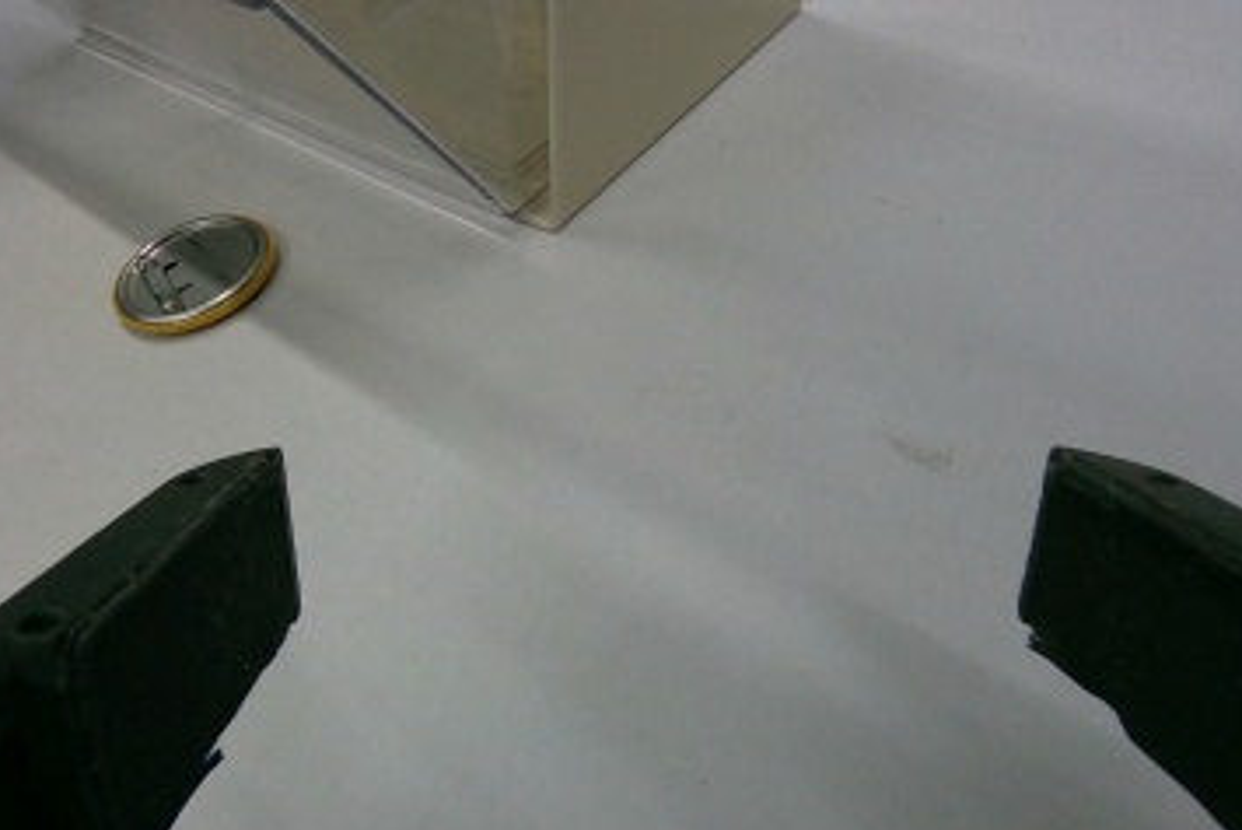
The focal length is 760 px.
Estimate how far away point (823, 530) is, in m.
0.133
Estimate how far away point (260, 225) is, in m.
0.206
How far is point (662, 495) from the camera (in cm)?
14.2
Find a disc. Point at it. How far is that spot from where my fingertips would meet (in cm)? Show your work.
Where the fingertips would meet: at (646, 464), depth ≈ 11.2 cm
Disc: at (197, 271), depth ≈ 19.8 cm
Ahead = object depth − fingertip depth = 19.8 − 11.2 = 8.6 cm
Right of the fingertips ≈ -11.0 cm
Down from the fingertips ≈ -4.5 cm
Distance = √(ahead² + right² + down²) = √(8.6² + (-11.0)² + (-4.5)²) = 14.7 cm
